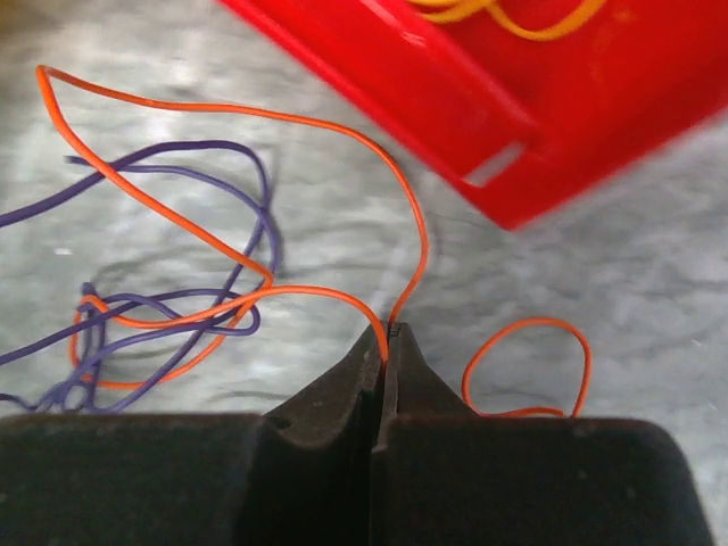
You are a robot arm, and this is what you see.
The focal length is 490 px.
please estimate depth for point (617, 375)
15.5 centimetres.

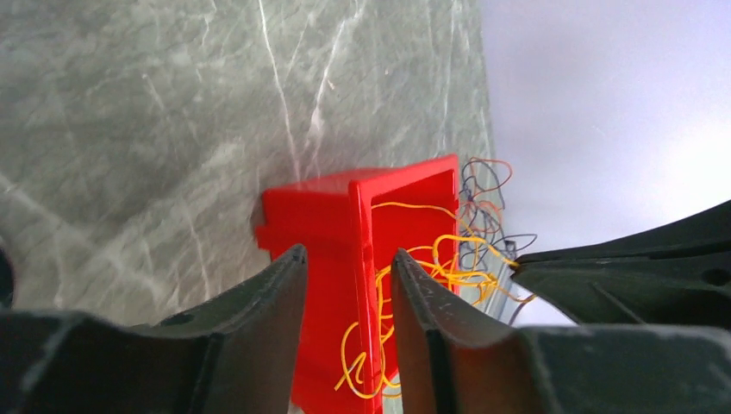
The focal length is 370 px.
please estimate depth for point (533, 215)
67.5 centimetres.

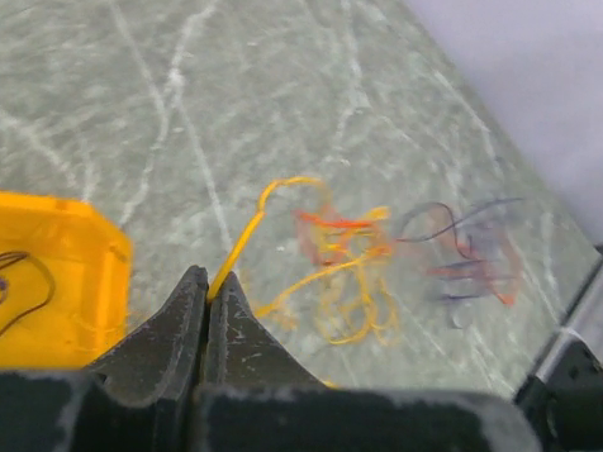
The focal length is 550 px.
please estimate depth for point (261, 184)
49.4 centimetres.

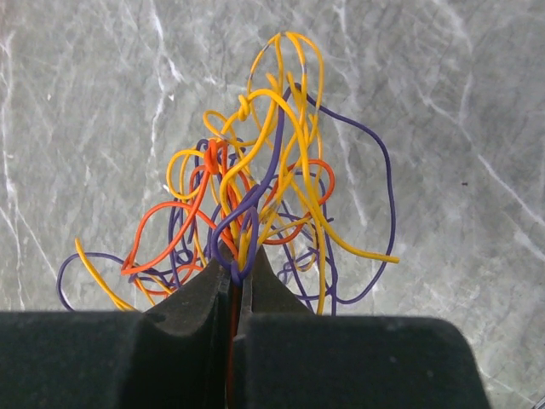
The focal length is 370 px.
please estimate depth for point (146, 308)
30.9 centimetres.

